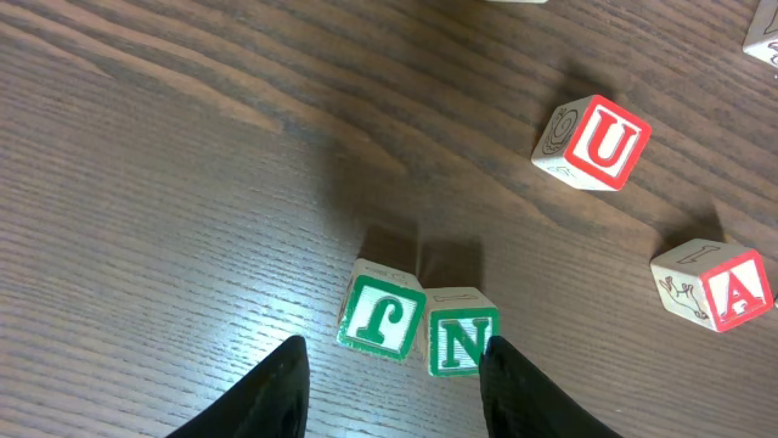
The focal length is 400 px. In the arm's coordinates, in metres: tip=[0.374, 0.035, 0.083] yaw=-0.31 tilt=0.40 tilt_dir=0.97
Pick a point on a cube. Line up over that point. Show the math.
Cube: pixel (382, 309)
Where the gripper would land: (369, 293)
Gap right in the image ≈ 0.005 m
Gap up in the image ≈ -0.006 m
Image right, in the arm's axes = (cos(yaw), sin(yaw)) = (cos(-0.31), sin(-0.31)) = (0.952, -0.305)
Image up, in the arm's axes = (-sin(yaw), cos(yaw)) = (0.305, 0.952)
Move = gap right × image right + gap up × image up = 0.005 × (0.952, -0.305) + (-0.006) × (0.305, 0.952) = (0.003, -0.007) m
Target = tip + move = (0.374, 0.035) + (0.003, -0.007) = (0.377, 0.028) m
Distance to move = √(0.003² + (-0.007)²) = 0.008 m
Lined up already (within 0.02 m)? 0.008 < 0.02, so yes
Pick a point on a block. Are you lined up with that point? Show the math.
Block: pixel (587, 152)
Where the gripper would land: (369, 293)
Gap right in the image ≈ 0.088 m
Gap up in the image ≈ 0.057 m
Image right, in the arm's axes = (cos(yaw), sin(yaw)) = (cos(-0.31), sin(-0.31)) = (0.952, -0.305)
Image up, in the arm's axes = (-sin(yaw), cos(yaw)) = (0.305, 0.952)
Move = gap right × image right + gap up × image up = 0.088 × (0.952, -0.305) + 0.057 × (0.305, 0.952) = (0.101, 0.027) m
Target = tip + move = (0.374, 0.035) + (0.101, 0.027) = (0.475, 0.062) m
Distance to move = √(0.101² + 0.027²) = 0.105 m
Lined up (within 0.02 m)? 0.105 ≥ 0.02, so no
